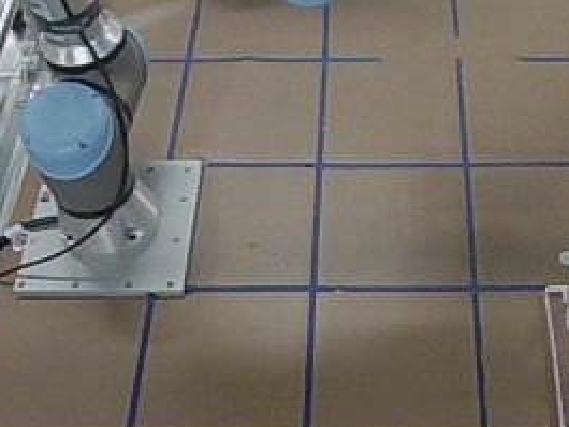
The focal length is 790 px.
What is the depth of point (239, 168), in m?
1.300
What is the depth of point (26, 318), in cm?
115.4
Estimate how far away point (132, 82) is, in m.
1.119
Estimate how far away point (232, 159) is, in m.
1.304
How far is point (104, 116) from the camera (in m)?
1.034
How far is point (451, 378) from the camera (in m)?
1.107
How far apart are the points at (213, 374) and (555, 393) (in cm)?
47.6
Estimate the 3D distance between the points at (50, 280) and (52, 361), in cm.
13.3
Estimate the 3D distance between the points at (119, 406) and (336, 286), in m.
0.351
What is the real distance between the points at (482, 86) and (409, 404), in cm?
62.3
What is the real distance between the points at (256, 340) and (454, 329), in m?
0.286
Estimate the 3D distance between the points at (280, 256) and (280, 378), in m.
0.207
